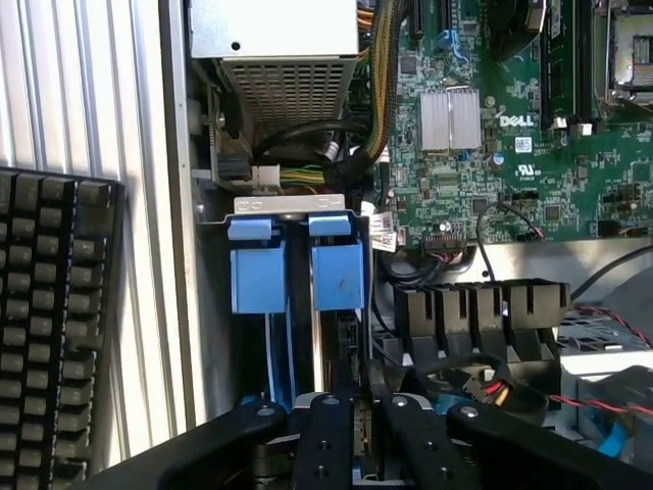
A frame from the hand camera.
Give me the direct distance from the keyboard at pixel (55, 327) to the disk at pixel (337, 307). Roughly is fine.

0.23 metres.

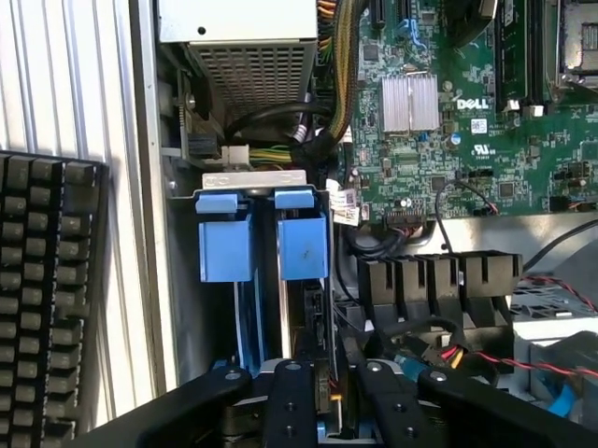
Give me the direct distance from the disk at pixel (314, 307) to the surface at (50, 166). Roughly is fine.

0.23 metres.

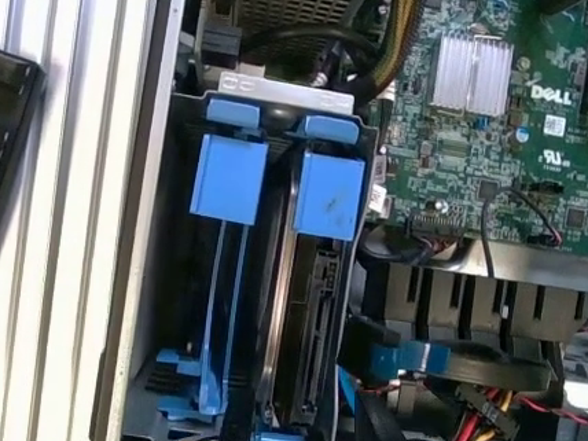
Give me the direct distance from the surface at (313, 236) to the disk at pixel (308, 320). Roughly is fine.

0.03 metres.

